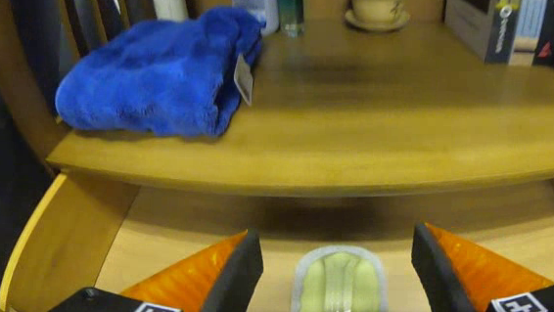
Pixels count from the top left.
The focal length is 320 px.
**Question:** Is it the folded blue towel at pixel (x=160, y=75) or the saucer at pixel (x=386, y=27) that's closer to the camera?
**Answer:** the folded blue towel

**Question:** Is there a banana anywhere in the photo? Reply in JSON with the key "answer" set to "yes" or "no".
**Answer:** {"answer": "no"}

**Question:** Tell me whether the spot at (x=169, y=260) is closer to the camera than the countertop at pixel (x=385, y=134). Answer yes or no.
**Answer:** no

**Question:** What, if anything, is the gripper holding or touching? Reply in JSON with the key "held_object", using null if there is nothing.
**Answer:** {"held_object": null}

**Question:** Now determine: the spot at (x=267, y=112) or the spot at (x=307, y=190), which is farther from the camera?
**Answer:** the spot at (x=267, y=112)

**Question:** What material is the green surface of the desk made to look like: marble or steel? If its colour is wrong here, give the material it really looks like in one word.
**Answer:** Wood

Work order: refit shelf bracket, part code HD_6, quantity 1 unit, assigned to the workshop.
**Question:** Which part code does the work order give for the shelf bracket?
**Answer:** The part code given for the shelf bracket is HD_6.

